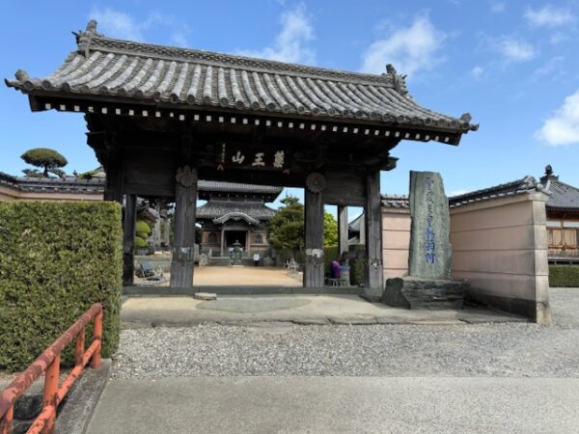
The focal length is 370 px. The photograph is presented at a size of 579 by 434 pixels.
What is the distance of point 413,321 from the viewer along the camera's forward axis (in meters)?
6.19

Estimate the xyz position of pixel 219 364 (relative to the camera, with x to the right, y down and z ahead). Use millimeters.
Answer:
(-762, 1602, 4082)

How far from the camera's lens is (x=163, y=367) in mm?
3945

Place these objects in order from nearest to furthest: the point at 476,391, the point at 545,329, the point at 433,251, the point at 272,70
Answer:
1. the point at 476,391
2. the point at 545,329
3. the point at 433,251
4. the point at 272,70

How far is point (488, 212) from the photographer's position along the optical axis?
796 centimetres

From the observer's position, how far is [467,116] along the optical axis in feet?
23.8

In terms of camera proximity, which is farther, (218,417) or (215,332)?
(215,332)

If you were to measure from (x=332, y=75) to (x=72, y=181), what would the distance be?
273 inches

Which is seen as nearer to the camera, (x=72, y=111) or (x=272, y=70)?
(x=72, y=111)

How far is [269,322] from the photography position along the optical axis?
573 centimetres

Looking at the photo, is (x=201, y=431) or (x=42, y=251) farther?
(x=42, y=251)

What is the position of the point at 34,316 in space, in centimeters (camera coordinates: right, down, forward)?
(-233, 91, 343)

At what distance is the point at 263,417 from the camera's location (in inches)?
113

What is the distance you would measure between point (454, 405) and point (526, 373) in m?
1.48

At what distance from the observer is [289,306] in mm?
6887

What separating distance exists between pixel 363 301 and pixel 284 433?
5.41 metres

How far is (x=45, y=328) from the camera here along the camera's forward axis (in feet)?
11.3

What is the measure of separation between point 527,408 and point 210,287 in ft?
21.5

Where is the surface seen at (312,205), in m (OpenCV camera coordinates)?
(0.51, -0.25, 8.38)

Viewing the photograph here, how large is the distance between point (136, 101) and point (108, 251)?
3.27 meters

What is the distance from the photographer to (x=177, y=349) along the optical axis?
4504 mm

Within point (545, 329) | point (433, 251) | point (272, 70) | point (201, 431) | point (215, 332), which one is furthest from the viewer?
point (272, 70)

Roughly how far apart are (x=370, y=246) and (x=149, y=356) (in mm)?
5646
